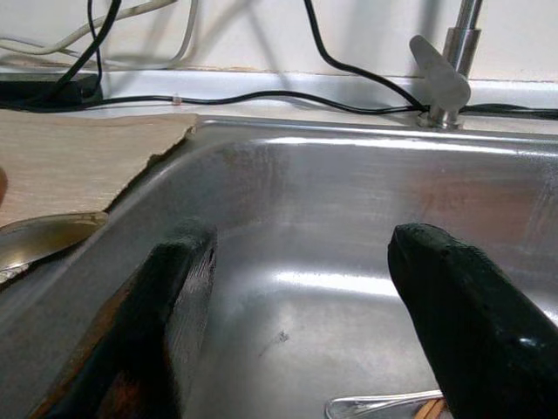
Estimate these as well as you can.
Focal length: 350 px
Seen from the camera, the surface at (231, 42) lies at a depth of 425 millimeters.
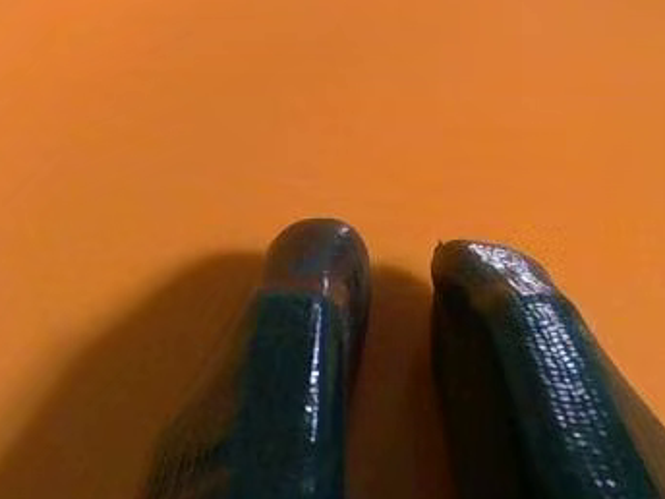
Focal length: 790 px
Seen from the camera, the surface at (12, 470) lies at a depth of 85 millimeters.
